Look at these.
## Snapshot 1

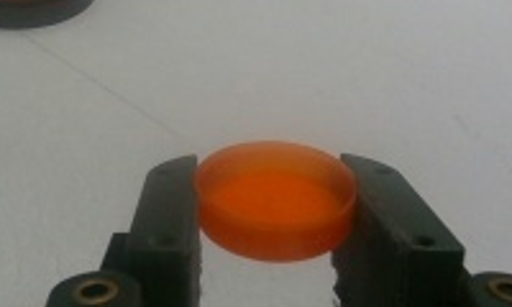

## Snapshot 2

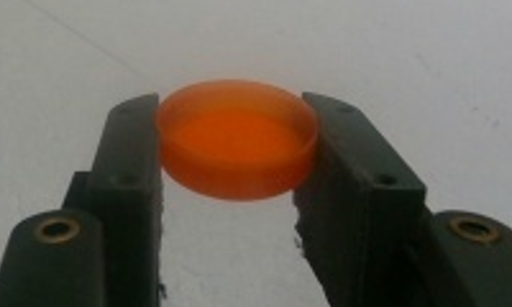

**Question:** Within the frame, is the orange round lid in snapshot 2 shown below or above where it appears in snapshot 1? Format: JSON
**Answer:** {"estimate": "above"}

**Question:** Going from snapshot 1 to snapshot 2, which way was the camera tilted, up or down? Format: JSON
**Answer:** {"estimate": "down"}

